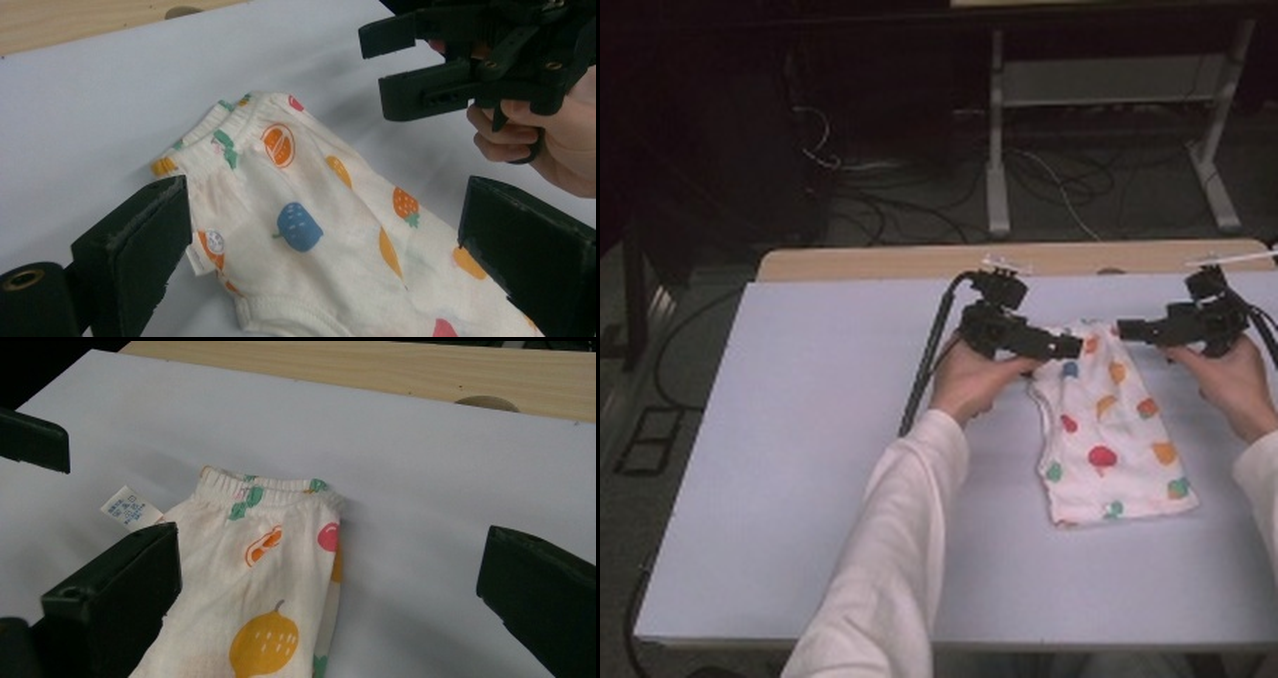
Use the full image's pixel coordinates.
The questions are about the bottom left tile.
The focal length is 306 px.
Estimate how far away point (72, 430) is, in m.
0.349
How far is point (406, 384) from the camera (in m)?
0.258
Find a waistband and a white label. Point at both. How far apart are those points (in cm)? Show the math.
Waistband: at (267, 491), depth ≈ 18.5 cm
White label: at (129, 508), depth ≈ 18.2 cm
Difference across the image ≈ 8.3 cm
Depth difference = 18.5 − 18.2 = 0.3 cm
Total distance = √(difference across the image² + depth difference²) = √(8.3² + 0.3²) = 8.3 cm
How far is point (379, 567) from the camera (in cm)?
15.6
